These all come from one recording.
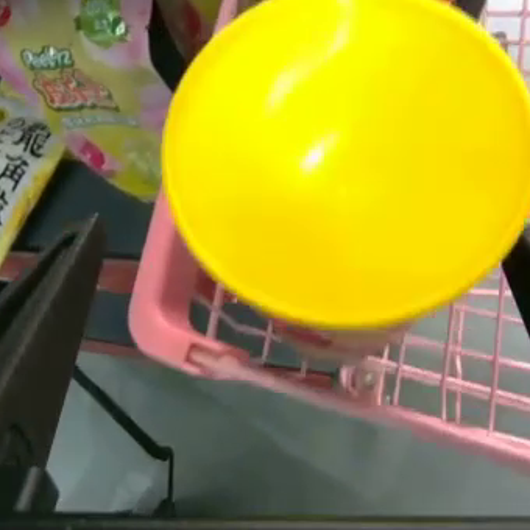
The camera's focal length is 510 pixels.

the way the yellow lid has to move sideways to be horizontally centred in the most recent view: left.
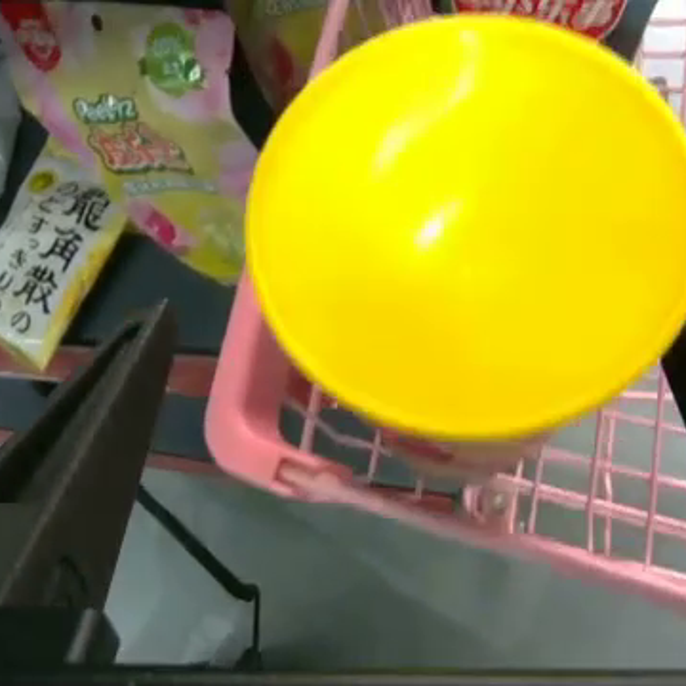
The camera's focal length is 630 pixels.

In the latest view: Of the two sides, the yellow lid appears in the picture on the right.
